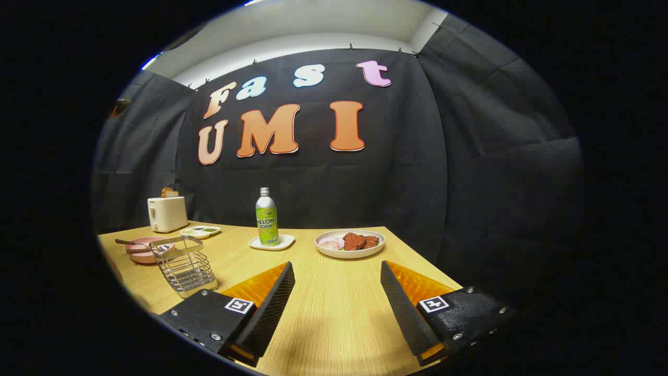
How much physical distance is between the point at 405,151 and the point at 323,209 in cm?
51.0

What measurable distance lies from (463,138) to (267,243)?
3.015ft

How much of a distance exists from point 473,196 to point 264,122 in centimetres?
110.3

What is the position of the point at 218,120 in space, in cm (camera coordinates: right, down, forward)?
(-78.4, -55.4, 80.9)

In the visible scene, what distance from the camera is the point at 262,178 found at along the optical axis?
0.810 metres

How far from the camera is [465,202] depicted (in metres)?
0.619

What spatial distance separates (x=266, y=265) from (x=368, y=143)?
2.294 feet

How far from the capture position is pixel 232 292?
79 mm

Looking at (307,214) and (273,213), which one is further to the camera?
(307,214)

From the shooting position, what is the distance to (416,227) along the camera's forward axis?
2.485 feet

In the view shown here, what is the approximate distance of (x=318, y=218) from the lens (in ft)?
2.657

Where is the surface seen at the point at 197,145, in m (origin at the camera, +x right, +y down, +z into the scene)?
(-0.987, -0.390, 0.832)

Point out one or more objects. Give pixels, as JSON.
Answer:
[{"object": "pink plate", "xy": [145, 259]}]

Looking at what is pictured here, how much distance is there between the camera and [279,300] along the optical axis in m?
0.093

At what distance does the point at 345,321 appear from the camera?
0.526 ft

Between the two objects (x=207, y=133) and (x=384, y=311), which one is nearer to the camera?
(x=384, y=311)

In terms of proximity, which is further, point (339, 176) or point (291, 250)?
point (339, 176)

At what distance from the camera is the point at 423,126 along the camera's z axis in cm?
70.3
